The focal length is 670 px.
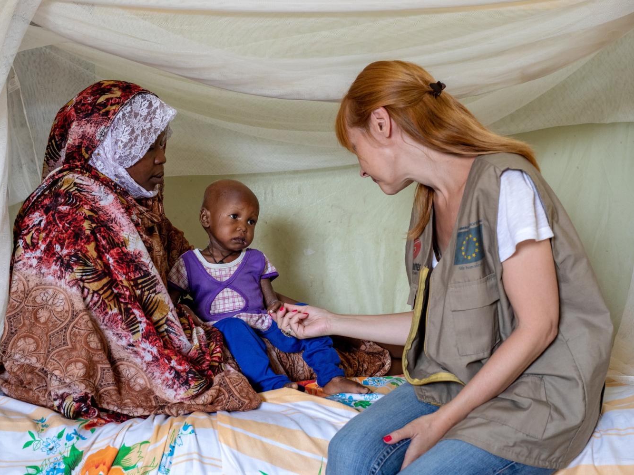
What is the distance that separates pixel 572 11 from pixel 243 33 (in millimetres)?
1033

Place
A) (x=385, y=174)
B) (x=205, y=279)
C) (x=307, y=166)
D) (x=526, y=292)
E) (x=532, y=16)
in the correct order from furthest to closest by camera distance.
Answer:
(x=307, y=166) → (x=205, y=279) → (x=532, y=16) → (x=385, y=174) → (x=526, y=292)

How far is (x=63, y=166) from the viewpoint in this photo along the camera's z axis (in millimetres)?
2114

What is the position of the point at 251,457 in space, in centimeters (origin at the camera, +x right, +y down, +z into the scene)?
(-17, 56, 170)

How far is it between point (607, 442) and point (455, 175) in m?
0.73

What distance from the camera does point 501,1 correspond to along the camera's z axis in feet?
6.40

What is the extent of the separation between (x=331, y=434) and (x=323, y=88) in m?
1.07

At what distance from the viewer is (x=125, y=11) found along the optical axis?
1962mm

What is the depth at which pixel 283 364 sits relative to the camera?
7.69ft

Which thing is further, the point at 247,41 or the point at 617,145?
the point at 617,145

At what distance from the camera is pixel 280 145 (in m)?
2.87

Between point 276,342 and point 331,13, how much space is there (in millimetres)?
1119

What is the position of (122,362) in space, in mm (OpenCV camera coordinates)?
(-582, 373, 1999)

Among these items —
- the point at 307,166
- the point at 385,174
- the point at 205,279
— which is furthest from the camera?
the point at 307,166

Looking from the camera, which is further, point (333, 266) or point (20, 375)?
point (333, 266)

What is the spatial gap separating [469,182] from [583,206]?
1475 mm

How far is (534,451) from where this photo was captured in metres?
1.39

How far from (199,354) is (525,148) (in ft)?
3.83

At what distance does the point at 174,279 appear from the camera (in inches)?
95.4

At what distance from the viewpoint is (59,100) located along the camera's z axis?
8.15ft

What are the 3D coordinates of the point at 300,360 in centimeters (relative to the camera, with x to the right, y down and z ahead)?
(-6, 44, 236)

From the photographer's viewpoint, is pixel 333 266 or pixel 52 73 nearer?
pixel 52 73

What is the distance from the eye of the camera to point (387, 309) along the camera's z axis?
3.13 m
